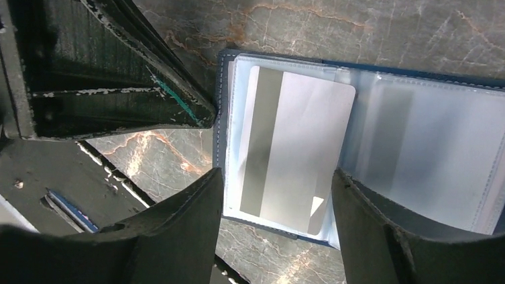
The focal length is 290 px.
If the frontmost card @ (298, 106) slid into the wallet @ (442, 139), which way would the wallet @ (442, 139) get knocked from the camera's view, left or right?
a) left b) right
b) right
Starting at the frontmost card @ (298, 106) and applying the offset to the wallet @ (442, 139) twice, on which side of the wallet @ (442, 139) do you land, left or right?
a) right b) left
a) right
